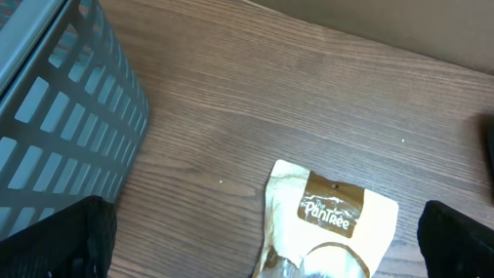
how far to the brown snack bag at (331, 219) from the fingertips
Answer: The distance from the fingertips to the brown snack bag at (331, 219) is 289 mm.
